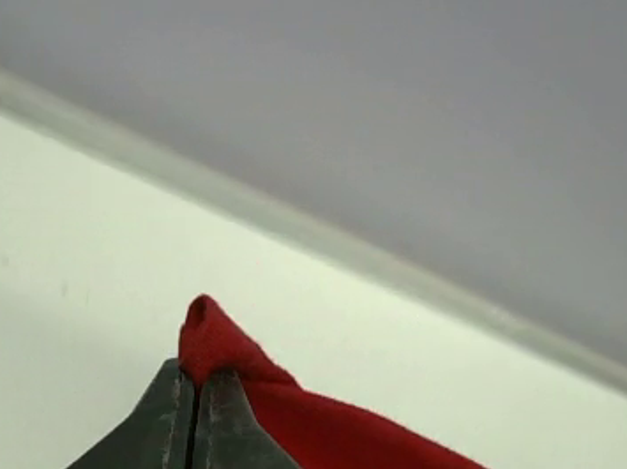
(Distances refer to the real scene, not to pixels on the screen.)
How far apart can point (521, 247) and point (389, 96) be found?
0.688 feet

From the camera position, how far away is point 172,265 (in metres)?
0.59

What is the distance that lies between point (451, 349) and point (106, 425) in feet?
1.13

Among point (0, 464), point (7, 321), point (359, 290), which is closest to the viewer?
point (0, 464)

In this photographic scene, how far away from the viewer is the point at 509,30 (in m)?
0.50

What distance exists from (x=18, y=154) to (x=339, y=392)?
0.34 metres

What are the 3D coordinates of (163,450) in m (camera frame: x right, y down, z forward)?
(-0.021, 0.030, 0.092)

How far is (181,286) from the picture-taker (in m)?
0.58

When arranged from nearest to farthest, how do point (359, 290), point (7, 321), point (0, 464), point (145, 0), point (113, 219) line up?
point (0, 464)
point (7, 321)
point (145, 0)
point (113, 219)
point (359, 290)

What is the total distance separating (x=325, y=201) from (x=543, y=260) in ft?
0.69

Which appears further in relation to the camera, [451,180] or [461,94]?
[451,180]

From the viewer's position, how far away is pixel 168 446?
0.09 metres

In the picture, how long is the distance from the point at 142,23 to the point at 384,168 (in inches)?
9.29

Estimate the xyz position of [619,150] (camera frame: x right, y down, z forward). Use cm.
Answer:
(23.0, -6.2, 56.1)

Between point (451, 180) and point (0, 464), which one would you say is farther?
point (451, 180)

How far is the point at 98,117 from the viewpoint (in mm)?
637

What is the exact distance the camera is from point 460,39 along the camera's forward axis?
1.682 feet

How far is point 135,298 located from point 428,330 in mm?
290

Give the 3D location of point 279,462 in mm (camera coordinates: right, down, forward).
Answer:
(-4, 30, 89)

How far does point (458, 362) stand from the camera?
2.220 feet

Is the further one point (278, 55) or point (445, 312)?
point (445, 312)

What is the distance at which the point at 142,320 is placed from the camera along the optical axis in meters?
0.55

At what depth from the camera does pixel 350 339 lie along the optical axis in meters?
0.63
